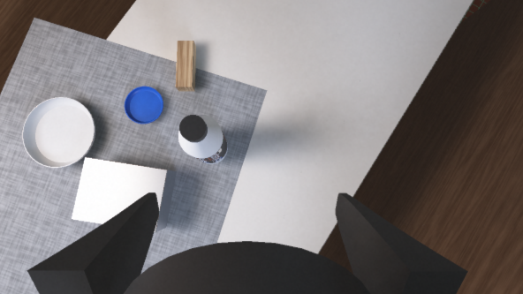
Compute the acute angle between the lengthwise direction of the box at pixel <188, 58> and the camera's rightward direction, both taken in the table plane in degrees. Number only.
90
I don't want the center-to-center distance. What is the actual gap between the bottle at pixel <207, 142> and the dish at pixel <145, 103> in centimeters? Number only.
7.4
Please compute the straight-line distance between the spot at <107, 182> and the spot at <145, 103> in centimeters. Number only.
14.8
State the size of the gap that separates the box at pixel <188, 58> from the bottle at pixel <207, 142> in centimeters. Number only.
7.5
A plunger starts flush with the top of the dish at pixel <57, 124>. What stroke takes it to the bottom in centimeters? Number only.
1.5
